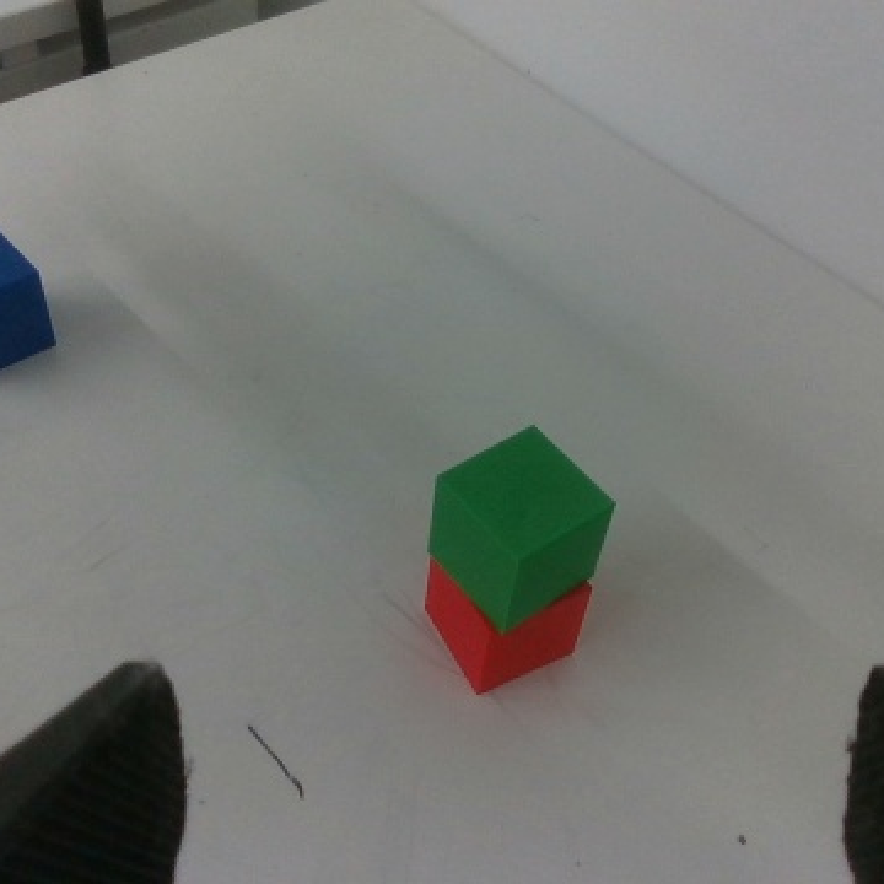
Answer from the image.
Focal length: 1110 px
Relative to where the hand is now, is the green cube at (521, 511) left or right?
right
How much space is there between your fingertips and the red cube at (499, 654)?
about 34.6 centimetres
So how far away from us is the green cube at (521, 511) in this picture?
about 41.8 centimetres
